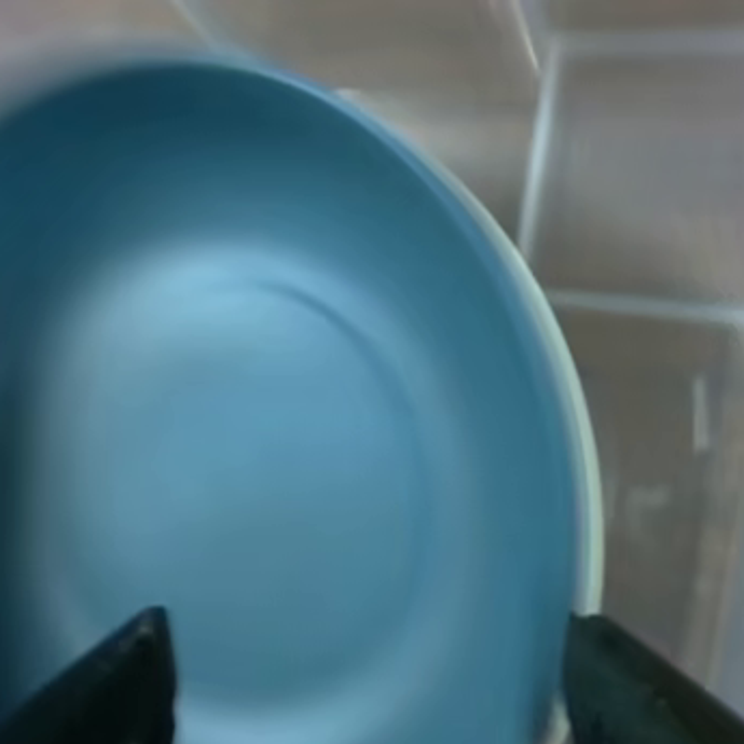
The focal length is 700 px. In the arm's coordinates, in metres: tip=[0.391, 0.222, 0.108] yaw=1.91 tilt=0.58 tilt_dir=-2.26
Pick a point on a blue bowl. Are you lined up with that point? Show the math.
Blue bowl: at (190, 384)
Where the gripper would land: (517, 528)
Gap right in the picture ≈ -0.085 m
Gap up in the picture ≈ 0.041 m
Picture right, in the arm's axes = (cos(yaw), sin(yaw)) = (cos(1.91), sin(1.91)) = (-0.333, 0.943)
Picture up, in the arm's axes = (-sin(yaw), cos(yaw)) = (-0.943, -0.333)
Move = gap right × picture right + gap up × picture up = -0.085 × (-0.333, 0.943) + 0.041 × (-0.943, -0.333) = (-0.010, -0.094) m
Target = tip + move = (0.391, 0.222) + (-0.010, -0.094) = (0.381, 0.128) m
Length of the move = √((-0.010)² + (-0.094)²) = 0.095 m
Lined up (within 0.02 m)? 0.095 ≥ 0.02, so no
